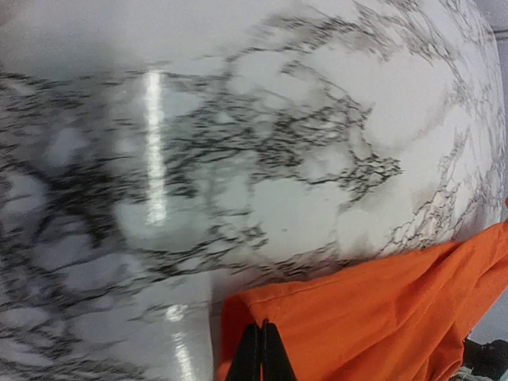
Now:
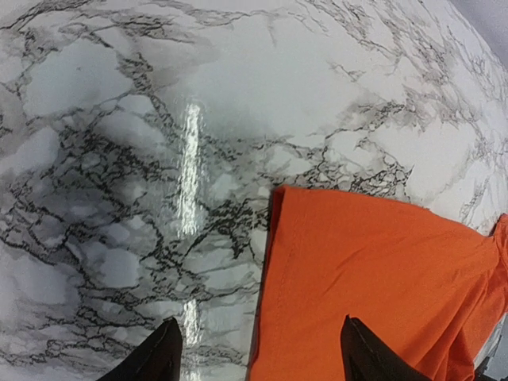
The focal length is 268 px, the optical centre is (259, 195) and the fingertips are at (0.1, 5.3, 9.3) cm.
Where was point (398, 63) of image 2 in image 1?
out of view
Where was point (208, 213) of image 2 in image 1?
[49, 187]
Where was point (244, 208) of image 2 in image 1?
[100, 173]
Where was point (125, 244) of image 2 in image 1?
out of view
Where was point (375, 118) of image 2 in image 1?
[312, 37]
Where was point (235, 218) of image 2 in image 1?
[88, 189]
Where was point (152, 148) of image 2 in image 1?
out of view
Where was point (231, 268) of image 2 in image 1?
[94, 261]
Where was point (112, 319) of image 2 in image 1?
out of view
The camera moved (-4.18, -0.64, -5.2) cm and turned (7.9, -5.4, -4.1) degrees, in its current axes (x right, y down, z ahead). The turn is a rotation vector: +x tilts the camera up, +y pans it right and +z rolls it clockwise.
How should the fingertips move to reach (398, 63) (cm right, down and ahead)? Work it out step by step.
Match in image 1: out of view, so can't triangulate
Depth ≈ 19.5 cm
Right of the camera ≈ 12.3 cm
Down from the camera ≈ -11.6 cm
Offset = (right, down, depth) − fingertips = (12.3, -11.6, 19.5) − (0.1, 5.3, 9.3) = (12.2, -16.9, 10.2) cm
Is that point where the fingertips would close? no
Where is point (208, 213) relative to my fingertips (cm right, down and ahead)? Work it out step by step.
Match in image 1: (49, 187)
Lens distortion: too large to triangulate
Depth ≈ 13.5 cm
Right of the camera = (x − centre x) × depth ÷ focal length = (208 − 259) × 13.5 ÷ 268 = -2.6 cm
Down from the camera = (y − centre y) × depth ÷ focal length = (213 − 195) × 13.5 ÷ 268 = 0.9 cm
Offset = (right, down, depth) − fingertips = (-2.6, 0.9, 13.5) − (0.1, 5.3, 9.3) = (-2.7, -4.4, 4.2) cm
Is that point where the fingertips would close? no
